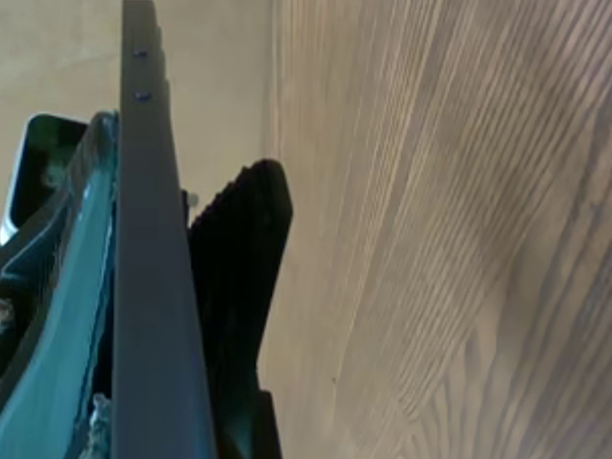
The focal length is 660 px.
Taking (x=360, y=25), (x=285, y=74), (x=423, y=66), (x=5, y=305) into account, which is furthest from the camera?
(x=285, y=74)

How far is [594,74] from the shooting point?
0.901 feet

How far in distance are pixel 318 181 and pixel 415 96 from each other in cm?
15.5

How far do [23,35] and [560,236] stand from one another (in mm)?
335

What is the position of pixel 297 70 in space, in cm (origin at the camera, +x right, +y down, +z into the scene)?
(-0.7, -11.6, 48.3)

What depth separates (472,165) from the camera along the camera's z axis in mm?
355

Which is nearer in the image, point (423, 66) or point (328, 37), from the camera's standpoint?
point (423, 66)

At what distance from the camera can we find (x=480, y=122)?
1.111 feet

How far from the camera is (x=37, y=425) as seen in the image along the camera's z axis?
11.1cm

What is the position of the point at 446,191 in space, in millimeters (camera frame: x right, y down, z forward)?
(75, -21, 383)

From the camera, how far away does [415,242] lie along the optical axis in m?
0.43

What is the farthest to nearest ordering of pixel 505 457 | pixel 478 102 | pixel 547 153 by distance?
1. pixel 505 457
2. pixel 478 102
3. pixel 547 153

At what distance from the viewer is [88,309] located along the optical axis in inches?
4.24

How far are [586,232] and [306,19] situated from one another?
232 millimetres

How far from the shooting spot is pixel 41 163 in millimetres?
193

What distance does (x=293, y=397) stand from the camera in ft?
2.51

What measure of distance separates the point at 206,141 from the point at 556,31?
32.9 centimetres

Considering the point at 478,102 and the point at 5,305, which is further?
the point at 478,102

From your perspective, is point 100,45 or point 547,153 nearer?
point 547,153

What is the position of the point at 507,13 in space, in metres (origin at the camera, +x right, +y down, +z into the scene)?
(0.084, -0.093, 0.299)

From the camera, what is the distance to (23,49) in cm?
41.3

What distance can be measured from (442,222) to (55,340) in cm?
31.2

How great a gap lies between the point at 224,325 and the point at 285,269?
20.83 inches
